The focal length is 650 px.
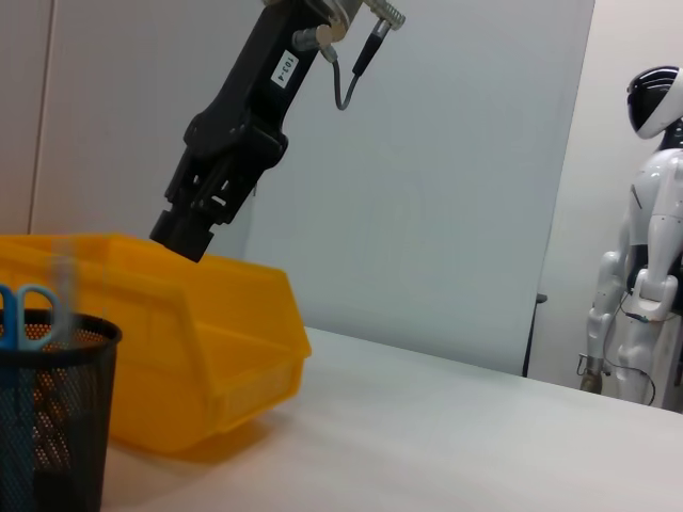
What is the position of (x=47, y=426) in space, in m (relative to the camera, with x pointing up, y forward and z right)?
(-0.079, 0.307, -0.134)

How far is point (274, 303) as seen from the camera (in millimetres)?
528

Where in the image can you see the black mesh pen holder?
(48, 428)

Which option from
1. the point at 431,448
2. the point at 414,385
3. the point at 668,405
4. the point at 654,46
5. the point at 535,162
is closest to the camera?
the point at 431,448

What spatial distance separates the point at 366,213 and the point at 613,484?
1.511 ft

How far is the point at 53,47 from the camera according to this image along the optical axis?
53.0 cm

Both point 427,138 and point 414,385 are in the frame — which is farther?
point 427,138

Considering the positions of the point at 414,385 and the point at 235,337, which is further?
the point at 414,385

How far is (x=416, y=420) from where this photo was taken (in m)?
0.584

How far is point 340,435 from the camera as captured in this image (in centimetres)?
52.1

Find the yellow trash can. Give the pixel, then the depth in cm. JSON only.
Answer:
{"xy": [215, 341], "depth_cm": 54.9}

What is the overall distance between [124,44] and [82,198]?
0.487 ft

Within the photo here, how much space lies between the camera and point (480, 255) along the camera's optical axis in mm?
826

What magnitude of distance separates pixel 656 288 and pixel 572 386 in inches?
33.21

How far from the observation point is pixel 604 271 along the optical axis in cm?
226.6

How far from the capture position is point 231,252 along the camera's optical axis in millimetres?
886

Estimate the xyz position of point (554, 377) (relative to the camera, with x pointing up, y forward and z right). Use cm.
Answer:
(-45.0, 247.9, 83.4)

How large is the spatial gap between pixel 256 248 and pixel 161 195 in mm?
231

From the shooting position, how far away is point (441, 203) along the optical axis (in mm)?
835
